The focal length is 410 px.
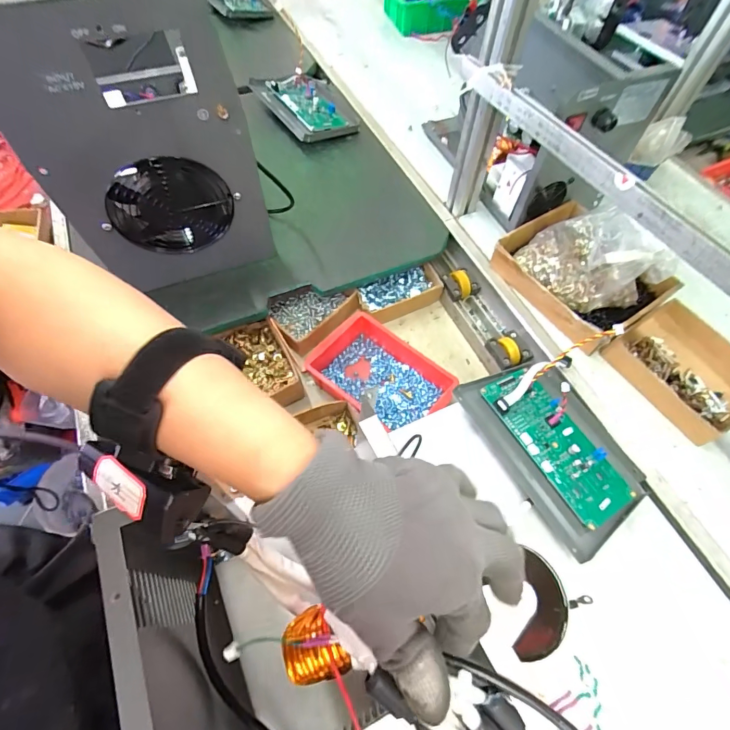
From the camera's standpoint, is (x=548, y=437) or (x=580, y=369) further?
(x=580, y=369)

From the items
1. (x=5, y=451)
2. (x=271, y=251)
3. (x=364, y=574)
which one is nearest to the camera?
(x=364, y=574)

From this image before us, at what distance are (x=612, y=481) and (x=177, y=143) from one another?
2.103ft

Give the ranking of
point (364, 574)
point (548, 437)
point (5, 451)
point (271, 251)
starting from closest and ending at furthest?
1. point (364, 574)
2. point (548, 437)
3. point (271, 251)
4. point (5, 451)

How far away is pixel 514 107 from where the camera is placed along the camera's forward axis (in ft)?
1.660

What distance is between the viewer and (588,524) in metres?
0.453

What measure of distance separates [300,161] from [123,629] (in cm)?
81.2

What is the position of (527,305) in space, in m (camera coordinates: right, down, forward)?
(0.256, -0.094, 0.641)

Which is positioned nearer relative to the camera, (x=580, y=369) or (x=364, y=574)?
(x=364, y=574)

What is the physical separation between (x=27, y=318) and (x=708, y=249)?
1.588 feet

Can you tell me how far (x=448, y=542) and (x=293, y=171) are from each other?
2.612ft

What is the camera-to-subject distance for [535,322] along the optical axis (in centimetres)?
63.6

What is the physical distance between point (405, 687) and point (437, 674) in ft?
0.051

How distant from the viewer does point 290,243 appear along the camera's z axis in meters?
0.716

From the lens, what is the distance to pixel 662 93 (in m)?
0.558

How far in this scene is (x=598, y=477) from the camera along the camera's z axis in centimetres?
48.5

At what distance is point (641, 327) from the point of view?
0.616m

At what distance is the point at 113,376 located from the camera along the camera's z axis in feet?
0.633

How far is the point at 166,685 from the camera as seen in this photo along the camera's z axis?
0.983 feet

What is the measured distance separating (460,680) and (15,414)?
105.7 cm

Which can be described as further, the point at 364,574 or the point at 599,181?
the point at 599,181

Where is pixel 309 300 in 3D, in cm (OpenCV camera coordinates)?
(-10.0, -11.5, 72.5)

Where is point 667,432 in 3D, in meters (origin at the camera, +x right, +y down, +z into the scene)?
(0.404, 0.090, 0.543)
